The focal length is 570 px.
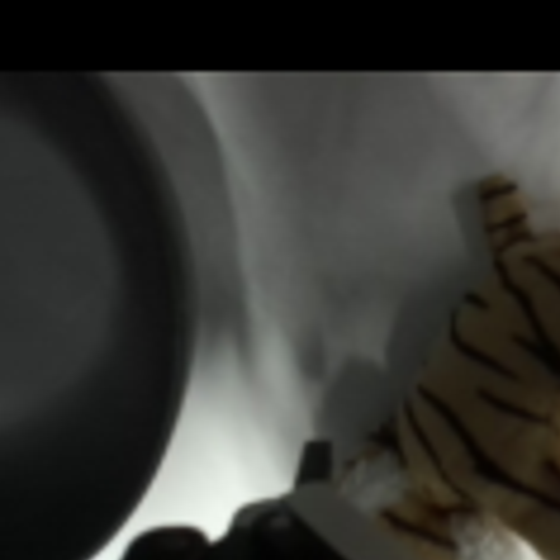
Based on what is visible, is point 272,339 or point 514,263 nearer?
point 514,263

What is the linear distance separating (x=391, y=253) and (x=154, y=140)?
77 mm

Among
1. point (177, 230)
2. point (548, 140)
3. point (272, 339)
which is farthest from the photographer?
point (272, 339)

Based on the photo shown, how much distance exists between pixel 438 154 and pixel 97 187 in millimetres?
102

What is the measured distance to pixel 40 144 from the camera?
192 millimetres

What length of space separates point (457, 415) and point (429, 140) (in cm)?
8.2

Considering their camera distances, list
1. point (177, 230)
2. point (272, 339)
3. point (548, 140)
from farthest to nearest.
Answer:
point (272, 339) → point (548, 140) → point (177, 230)

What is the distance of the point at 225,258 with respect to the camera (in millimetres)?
186

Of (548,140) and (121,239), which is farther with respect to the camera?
(121,239)

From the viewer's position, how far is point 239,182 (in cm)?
18.2

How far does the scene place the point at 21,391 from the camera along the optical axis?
205 mm

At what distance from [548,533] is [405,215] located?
98mm

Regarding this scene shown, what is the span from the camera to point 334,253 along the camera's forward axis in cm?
18.0

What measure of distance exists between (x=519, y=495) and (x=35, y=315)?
0.159 meters

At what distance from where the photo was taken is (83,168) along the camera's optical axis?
0.190m

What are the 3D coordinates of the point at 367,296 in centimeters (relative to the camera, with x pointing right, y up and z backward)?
(2.7, -0.5, -18.0)

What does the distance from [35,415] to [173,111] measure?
10.9 centimetres

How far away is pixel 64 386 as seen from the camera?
0.202m

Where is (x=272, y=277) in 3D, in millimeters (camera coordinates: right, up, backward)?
(-2, 0, -184)

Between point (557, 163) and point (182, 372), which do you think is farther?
point (557, 163)

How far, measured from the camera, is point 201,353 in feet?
0.630

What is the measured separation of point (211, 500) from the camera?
0.655 feet

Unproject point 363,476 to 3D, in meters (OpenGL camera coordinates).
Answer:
(0.022, -0.054, -0.150)
